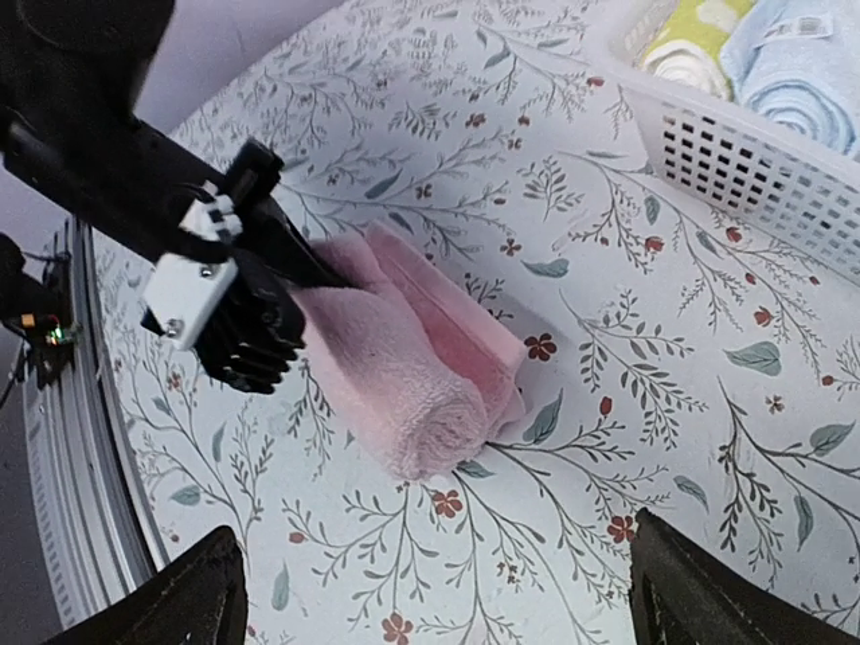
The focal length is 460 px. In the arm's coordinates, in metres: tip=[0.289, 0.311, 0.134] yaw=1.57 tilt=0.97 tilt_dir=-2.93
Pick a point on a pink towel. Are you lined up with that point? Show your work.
Pink towel: at (413, 363)
Spot straight below the gripper: (517, 546)
Error right in the image ≈ -0.026 m
Error up in the image ≈ 0.072 m
Image right, in the arm's axes = (cos(yaw), sin(yaw)) = (cos(1.57), sin(1.57)) = (0.001, 1.000)
Image up, in the arm's axes = (-sin(yaw), cos(yaw)) = (-1.000, 0.001)
Move = error right × image right + error up × image up = -0.026 × (0.001, 1.000) + 0.072 × (-1.000, 0.001) = (-0.072, -0.026) m
Target = tip + move = (0.289, 0.311) + (-0.072, -0.026) = (0.217, 0.285) m
Distance to move = √((-0.072)² + (-0.026)²) = 0.077 m
Lined up (within 0.02 m)? 0.077 ≥ 0.02, so no
